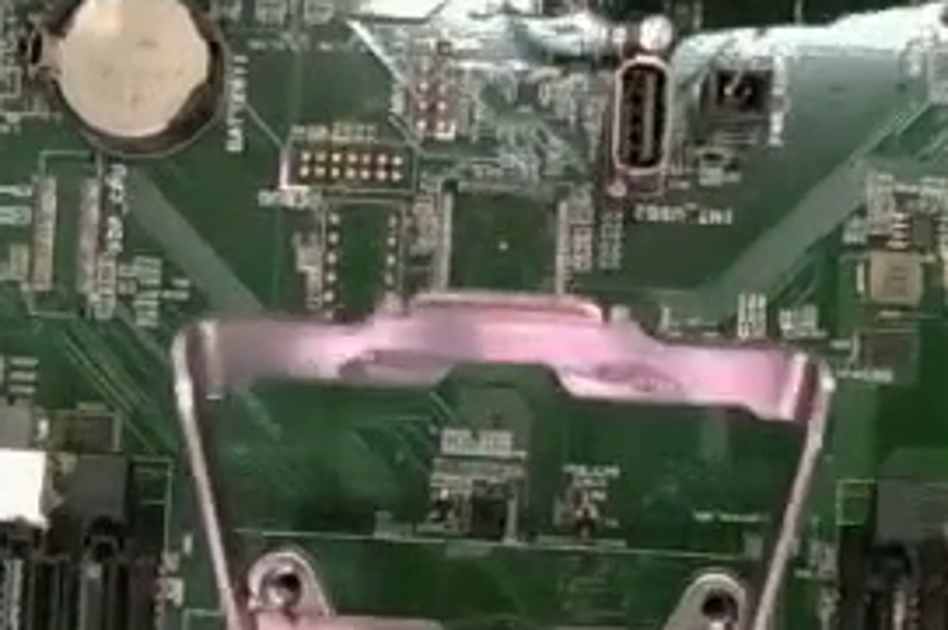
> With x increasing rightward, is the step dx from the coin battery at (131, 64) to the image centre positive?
yes
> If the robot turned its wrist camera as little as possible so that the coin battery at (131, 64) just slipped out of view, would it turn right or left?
right
